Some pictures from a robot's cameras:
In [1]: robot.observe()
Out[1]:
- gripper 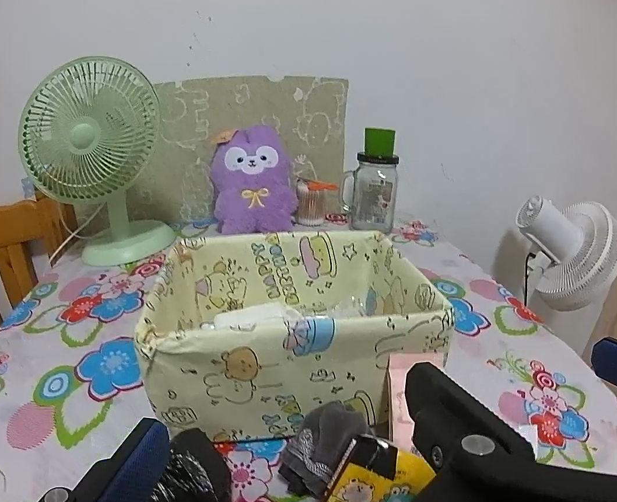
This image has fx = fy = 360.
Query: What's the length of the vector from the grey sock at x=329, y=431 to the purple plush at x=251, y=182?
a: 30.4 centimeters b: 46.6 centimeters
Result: b
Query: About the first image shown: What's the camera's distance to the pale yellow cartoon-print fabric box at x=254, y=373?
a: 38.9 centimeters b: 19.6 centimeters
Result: b
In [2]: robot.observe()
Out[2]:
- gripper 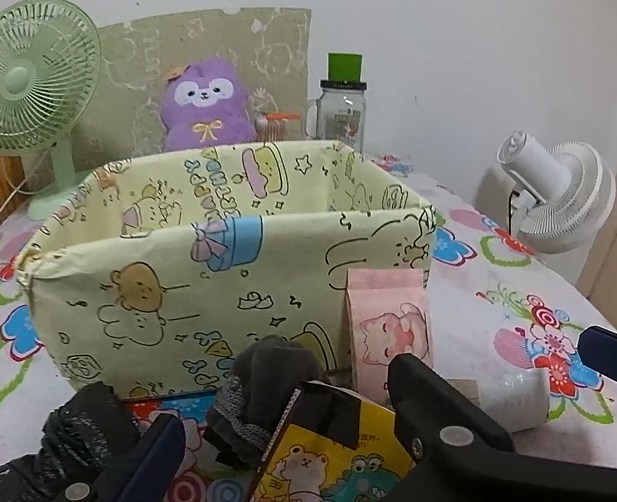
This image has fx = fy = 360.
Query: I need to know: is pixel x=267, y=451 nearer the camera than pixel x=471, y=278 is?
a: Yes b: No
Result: a
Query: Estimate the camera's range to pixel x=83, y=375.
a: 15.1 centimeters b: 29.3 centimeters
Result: a
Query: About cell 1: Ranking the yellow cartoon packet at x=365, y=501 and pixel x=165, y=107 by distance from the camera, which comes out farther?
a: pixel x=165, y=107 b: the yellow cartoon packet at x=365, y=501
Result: a
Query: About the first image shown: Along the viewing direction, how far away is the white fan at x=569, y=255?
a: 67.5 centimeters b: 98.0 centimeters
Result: a
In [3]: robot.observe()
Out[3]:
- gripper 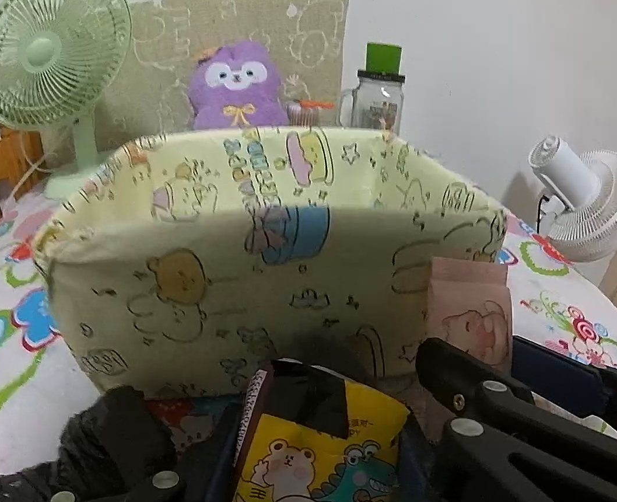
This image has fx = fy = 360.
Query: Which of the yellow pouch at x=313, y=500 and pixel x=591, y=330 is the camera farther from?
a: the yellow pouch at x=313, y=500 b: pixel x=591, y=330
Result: b
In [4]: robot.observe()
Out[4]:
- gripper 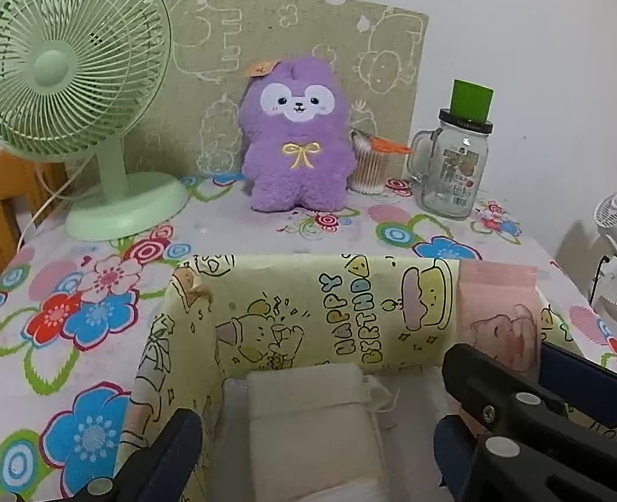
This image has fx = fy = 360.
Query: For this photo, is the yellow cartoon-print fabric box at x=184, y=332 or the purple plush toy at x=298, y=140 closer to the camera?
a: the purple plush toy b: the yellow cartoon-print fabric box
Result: b
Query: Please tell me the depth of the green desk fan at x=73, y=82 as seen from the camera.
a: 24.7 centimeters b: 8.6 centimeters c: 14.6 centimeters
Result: a
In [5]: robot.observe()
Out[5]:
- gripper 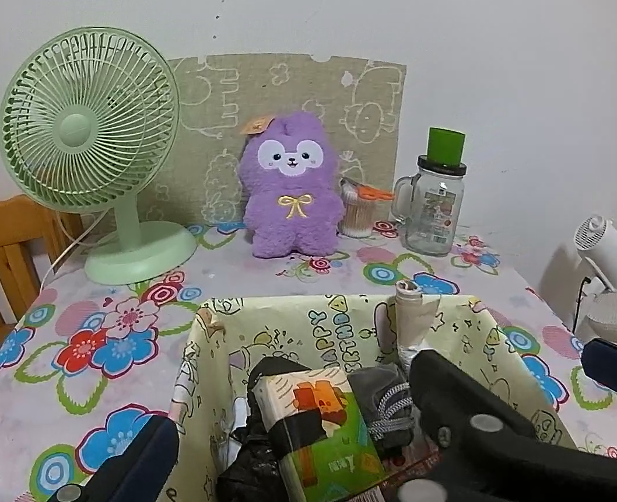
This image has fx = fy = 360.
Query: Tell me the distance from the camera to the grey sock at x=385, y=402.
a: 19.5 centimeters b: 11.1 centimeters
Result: a
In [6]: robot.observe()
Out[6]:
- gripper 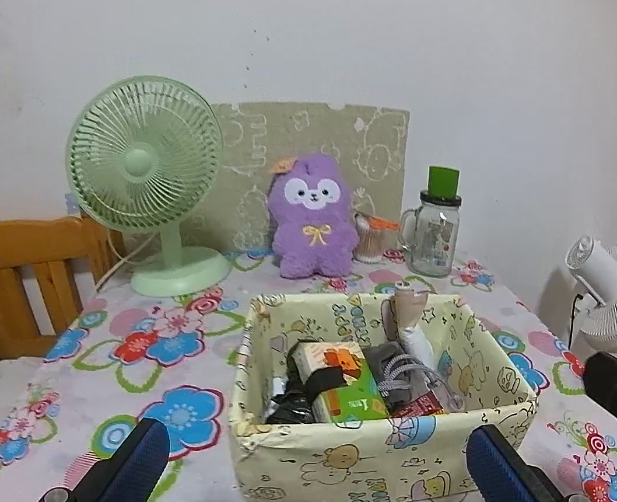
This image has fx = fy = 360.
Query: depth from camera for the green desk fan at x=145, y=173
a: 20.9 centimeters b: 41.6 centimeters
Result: b
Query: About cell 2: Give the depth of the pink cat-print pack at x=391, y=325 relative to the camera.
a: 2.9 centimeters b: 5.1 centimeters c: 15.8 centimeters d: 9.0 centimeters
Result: c
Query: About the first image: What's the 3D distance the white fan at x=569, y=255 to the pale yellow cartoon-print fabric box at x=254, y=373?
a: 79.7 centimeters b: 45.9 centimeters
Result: a
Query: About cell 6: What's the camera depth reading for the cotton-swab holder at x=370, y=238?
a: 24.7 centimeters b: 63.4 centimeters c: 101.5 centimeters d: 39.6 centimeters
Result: b
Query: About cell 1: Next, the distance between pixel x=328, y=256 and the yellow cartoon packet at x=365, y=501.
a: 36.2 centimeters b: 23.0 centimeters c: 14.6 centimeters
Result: b
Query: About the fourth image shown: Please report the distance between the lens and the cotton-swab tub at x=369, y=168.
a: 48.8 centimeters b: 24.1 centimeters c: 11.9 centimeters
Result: a
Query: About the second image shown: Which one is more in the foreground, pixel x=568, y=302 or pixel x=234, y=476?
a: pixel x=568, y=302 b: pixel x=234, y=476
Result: b
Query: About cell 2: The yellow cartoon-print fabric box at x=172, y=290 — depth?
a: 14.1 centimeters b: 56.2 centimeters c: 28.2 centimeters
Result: a
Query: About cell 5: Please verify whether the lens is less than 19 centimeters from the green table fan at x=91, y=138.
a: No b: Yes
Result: a
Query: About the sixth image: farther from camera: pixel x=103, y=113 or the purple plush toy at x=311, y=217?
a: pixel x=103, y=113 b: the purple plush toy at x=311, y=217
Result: b
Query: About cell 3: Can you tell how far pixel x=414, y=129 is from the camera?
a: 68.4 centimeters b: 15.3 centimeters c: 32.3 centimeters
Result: a
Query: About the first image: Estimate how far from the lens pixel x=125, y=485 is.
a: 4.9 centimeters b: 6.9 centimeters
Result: b
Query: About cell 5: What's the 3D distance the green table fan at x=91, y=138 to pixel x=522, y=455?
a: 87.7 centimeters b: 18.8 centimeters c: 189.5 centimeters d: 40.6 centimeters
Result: d
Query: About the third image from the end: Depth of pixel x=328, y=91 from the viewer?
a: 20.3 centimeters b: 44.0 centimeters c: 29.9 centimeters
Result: b
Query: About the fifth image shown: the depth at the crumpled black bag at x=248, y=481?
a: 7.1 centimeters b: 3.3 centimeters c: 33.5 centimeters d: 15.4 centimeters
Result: d
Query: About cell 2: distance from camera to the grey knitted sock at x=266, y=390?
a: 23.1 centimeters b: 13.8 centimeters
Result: b
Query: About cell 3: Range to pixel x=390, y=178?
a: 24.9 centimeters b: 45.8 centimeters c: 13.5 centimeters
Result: a
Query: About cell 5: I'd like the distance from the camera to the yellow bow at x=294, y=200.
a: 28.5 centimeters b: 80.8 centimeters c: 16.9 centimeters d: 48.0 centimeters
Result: d
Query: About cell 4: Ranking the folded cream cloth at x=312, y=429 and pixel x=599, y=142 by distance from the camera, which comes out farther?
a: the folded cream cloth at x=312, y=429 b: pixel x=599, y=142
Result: b
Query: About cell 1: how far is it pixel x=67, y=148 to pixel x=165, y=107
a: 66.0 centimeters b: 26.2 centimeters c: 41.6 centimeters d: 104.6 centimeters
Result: b
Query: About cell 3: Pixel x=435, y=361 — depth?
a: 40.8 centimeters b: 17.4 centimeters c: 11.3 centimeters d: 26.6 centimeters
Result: c
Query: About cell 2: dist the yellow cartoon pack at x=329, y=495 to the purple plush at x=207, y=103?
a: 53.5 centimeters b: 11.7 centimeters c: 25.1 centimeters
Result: a
